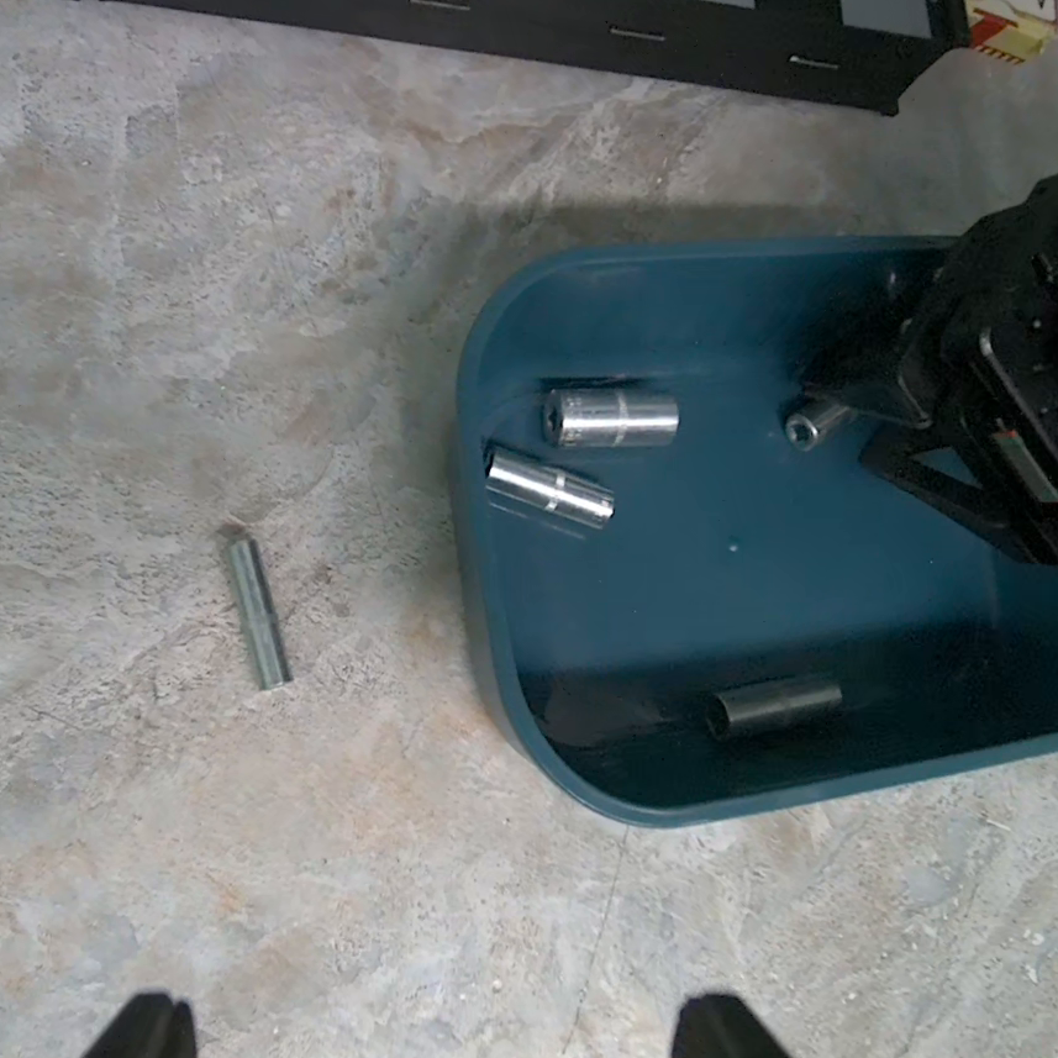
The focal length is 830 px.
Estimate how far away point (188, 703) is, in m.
0.271
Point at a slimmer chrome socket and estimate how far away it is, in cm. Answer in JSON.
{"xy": [548, 489], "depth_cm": 29.6}
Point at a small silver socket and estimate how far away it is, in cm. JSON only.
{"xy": [809, 426], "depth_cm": 32.5}
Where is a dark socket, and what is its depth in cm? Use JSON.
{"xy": [775, 708], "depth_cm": 29.6}
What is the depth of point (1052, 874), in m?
0.325
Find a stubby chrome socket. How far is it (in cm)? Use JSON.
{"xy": [610, 414], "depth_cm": 30.0}
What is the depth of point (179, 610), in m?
0.275
